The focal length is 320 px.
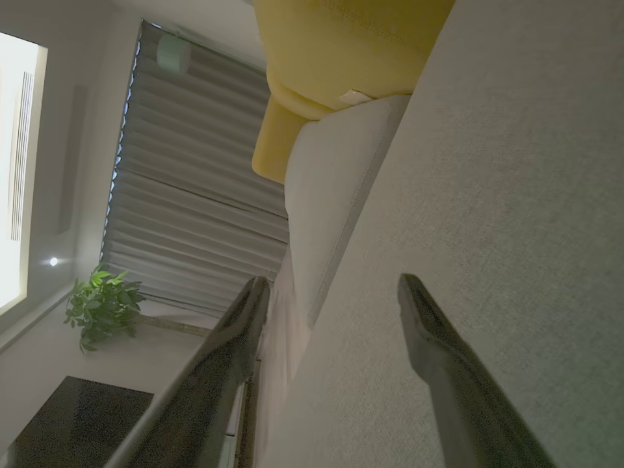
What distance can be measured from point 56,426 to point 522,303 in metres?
3.181

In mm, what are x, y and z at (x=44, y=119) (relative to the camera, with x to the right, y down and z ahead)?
(-2262, -964, 2829)

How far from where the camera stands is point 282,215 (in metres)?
3.959

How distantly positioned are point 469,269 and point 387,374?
102mm

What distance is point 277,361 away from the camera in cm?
248.1

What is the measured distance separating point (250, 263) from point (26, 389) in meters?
2.385

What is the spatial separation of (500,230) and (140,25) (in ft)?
13.642

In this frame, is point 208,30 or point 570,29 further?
point 208,30

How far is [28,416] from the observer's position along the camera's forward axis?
2.293 metres

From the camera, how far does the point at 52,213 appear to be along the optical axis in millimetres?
3285

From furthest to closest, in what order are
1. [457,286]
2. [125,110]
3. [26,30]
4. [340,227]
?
[125,110] → [26,30] → [340,227] → [457,286]

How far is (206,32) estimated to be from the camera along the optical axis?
2715 mm

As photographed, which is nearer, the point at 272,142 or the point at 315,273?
the point at 315,273

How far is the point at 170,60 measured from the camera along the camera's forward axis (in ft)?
9.708

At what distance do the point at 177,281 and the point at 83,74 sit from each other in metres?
2.347

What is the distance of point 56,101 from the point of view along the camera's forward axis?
9.552ft

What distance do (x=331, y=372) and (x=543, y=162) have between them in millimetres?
270

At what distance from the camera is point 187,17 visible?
8.040 ft

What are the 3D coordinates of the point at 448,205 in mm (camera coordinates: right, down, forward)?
(101, -21, 235)

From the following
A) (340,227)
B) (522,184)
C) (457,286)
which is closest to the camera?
(522,184)

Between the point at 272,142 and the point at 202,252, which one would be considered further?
the point at 202,252

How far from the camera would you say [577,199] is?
144 millimetres

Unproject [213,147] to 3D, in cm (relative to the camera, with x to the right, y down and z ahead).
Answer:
(-110.0, -95.9, 373.9)
